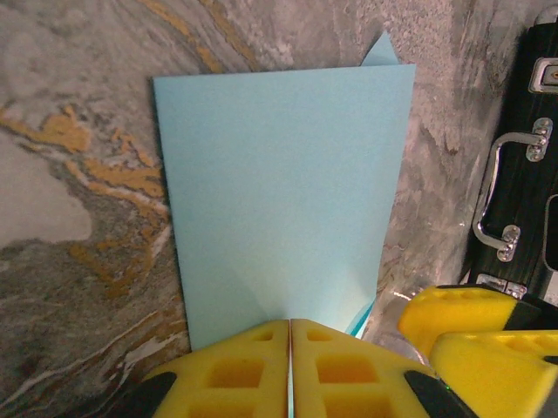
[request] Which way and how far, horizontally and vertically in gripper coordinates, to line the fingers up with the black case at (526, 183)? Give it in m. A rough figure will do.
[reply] right by 0.21; down by 0.03
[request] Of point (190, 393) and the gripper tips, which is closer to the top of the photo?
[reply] the gripper tips
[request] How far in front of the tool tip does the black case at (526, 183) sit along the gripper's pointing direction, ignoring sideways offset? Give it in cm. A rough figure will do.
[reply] 21
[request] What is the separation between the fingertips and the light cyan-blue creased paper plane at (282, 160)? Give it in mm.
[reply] 49
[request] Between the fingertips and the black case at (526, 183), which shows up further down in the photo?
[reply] the fingertips
